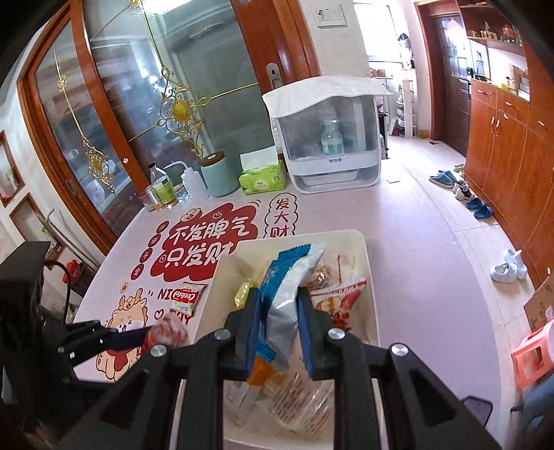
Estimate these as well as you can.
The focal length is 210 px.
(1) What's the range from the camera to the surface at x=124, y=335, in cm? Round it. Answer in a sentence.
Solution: The range from the camera to the surface at x=124, y=335 is 14 cm.
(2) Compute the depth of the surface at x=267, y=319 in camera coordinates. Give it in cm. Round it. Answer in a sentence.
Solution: From the viewpoint of this photo, the surface at x=267, y=319 is 11 cm away.
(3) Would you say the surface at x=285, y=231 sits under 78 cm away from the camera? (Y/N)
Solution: Y
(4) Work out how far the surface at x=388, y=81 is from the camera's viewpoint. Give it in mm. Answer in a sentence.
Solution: From the viewpoint of this photo, the surface at x=388, y=81 is 2018 mm away.
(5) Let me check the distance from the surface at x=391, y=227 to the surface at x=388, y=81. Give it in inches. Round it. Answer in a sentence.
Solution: The direct distance between the surface at x=391, y=227 and the surface at x=388, y=81 works out to 117 in.
